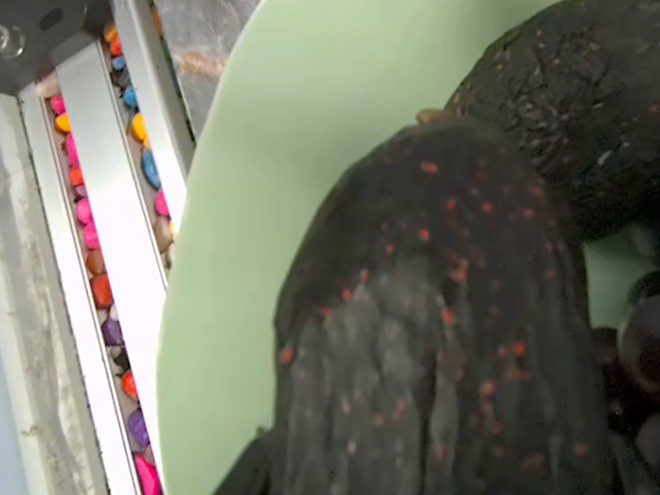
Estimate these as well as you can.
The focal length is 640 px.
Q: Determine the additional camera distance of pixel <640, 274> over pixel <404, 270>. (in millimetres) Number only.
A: 72
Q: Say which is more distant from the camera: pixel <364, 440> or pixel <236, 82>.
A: pixel <236, 82>
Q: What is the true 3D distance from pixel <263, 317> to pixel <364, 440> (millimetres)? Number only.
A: 78
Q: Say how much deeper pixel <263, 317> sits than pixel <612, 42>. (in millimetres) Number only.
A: 36
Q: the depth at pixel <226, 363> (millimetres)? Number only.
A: 154
